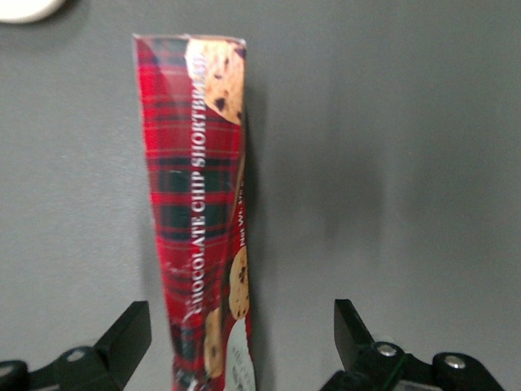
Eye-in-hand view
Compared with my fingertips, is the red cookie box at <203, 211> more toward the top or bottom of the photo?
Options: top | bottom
top
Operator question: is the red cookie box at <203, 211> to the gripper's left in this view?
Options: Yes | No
Yes
